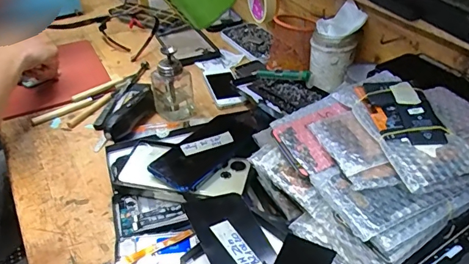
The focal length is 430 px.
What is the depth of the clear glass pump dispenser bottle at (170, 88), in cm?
74.0
